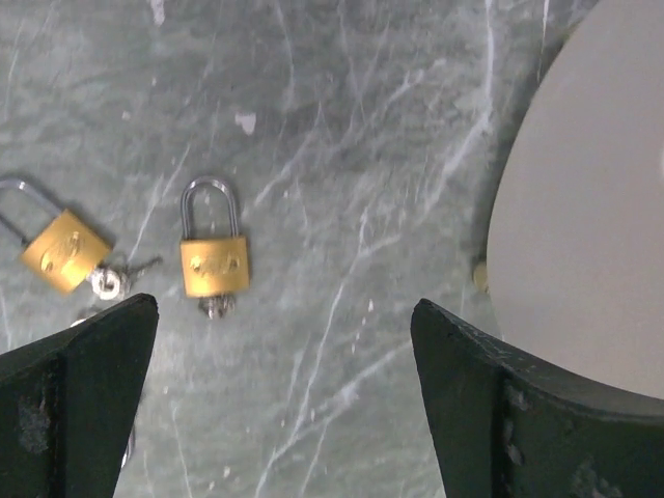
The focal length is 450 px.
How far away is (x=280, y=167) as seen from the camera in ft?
0.84

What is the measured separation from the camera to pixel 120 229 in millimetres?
240

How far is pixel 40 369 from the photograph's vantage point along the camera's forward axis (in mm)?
82

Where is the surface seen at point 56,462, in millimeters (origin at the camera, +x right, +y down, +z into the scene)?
(-55, 43, 85)

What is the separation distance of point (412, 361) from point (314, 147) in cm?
15.6

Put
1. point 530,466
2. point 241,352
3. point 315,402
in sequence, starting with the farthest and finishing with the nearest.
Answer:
point 315,402 → point 241,352 → point 530,466

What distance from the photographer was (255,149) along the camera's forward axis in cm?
25.1

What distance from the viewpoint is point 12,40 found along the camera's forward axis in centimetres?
20.9

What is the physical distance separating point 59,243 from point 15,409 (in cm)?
17.6

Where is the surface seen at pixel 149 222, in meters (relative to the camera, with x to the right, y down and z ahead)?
(-0.102, -0.015, 0.243)

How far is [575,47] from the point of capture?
28.7 cm

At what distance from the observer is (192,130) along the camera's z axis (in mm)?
240

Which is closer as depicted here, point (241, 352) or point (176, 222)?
point (176, 222)

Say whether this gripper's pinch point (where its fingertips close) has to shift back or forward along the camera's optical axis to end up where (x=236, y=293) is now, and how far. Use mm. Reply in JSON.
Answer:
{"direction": "forward", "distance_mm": 116}

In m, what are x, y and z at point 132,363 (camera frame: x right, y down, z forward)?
(-0.058, 0.033, 0.124)

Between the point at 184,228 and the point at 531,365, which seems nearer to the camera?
the point at 531,365

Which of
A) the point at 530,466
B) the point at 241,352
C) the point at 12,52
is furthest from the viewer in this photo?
the point at 241,352

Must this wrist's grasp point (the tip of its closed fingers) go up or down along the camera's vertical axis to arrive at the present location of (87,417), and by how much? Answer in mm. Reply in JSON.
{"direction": "down", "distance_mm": 20}

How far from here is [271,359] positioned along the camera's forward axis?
0.28m

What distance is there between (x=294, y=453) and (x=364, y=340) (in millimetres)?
91

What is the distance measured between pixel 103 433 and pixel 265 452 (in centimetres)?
20.7

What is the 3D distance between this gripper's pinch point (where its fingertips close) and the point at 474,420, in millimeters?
72

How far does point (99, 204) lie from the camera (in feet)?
0.77

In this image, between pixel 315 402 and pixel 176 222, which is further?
pixel 315 402

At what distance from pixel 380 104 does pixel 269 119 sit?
0.07 metres

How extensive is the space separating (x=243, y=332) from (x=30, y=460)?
0.20 m

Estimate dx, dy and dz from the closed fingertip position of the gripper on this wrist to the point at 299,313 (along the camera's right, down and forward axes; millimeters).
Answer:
(-4, 22, 130)
